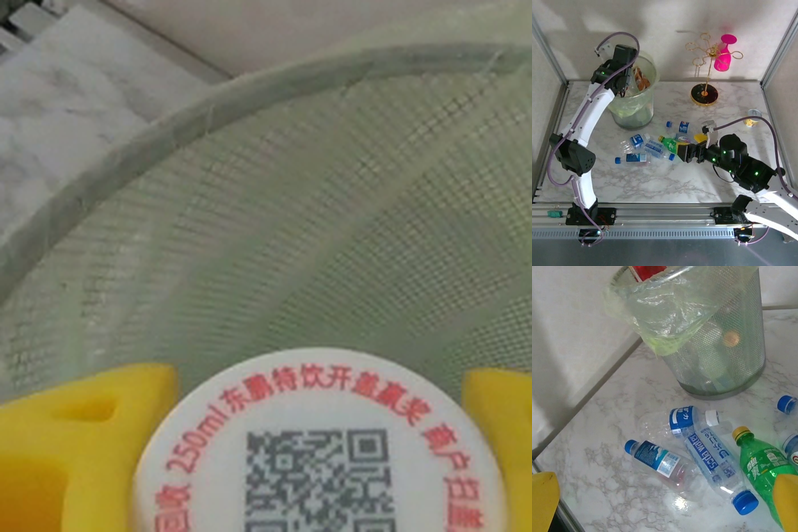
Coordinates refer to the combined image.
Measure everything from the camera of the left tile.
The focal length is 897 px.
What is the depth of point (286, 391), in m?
0.074
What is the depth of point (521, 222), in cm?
25.3
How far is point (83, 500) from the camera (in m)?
0.066
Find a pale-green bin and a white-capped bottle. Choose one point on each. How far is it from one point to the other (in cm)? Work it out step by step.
Pale-green bin: at (499, 65), depth ≈ 22.2 cm
White-capped bottle: at (320, 499), depth ≈ 6.6 cm
Difference in the image plane ≈ 6.4 cm
Depth difference = 22.2 − 6.6 = 15.6 cm
Total distance = √(difference in the image plane² + depth difference²) = √(6.4² + 15.6²) = 16.9 cm
